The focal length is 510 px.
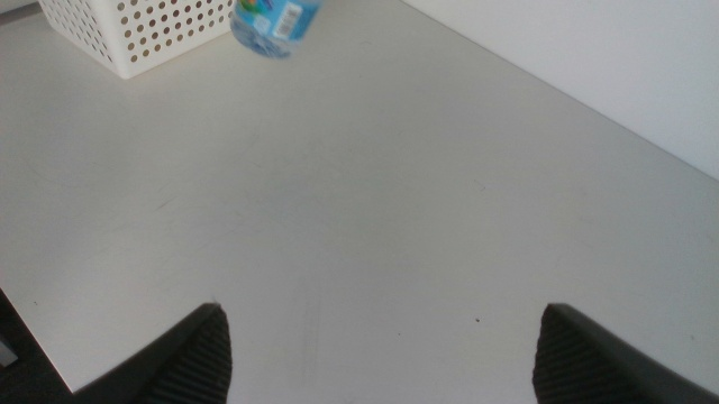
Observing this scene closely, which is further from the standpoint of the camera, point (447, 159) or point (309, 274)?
point (447, 159)

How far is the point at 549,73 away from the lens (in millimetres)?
634

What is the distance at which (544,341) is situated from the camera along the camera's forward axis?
0.115 meters

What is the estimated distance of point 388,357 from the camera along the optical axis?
403 millimetres

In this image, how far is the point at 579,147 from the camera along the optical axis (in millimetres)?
576

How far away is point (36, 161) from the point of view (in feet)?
1.662

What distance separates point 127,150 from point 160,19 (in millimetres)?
157

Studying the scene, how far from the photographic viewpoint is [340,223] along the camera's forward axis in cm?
48.6

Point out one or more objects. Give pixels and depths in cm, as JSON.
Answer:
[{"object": "bottle", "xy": [273, 23], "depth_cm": 40.8}, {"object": "light-grey tabletop", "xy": [371, 202], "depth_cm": 50.6}]

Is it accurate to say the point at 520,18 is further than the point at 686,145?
Yes

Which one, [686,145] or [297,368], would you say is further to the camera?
[686,145]

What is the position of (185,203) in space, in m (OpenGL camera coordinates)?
(-0.166, -0.002, -0.488)

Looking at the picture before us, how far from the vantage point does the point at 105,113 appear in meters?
0.558

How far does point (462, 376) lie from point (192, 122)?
0.382 metres

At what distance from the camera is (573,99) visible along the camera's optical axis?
2.072ft

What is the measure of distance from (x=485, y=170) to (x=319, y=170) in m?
0.177

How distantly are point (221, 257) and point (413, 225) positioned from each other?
0.181m

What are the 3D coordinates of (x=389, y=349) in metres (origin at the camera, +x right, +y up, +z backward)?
(0.024, -0.119, -0.408)
